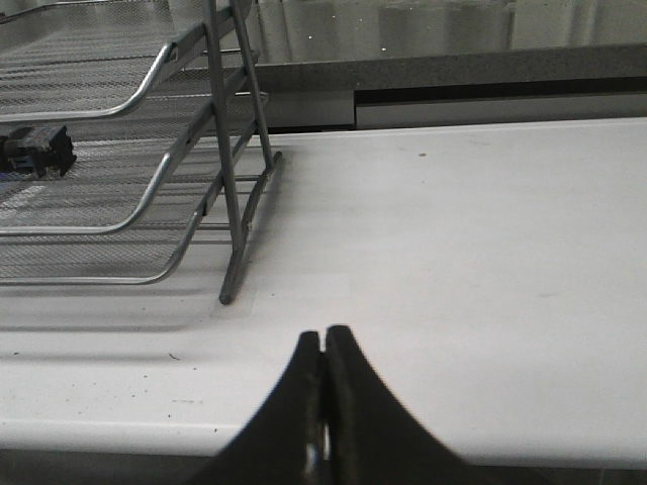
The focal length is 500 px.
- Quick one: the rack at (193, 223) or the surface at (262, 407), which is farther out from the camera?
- the rack at (193, 223)
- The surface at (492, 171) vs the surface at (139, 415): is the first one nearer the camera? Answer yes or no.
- no
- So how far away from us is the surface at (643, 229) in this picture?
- approximately 43.4 cm
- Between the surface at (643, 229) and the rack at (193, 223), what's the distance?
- approximately 37.9 cm
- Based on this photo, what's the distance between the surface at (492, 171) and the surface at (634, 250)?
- approximately 17.4 cm
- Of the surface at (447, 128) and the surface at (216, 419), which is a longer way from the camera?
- the surface at (447, 128)
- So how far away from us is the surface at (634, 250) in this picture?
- approximately 41.1 cm
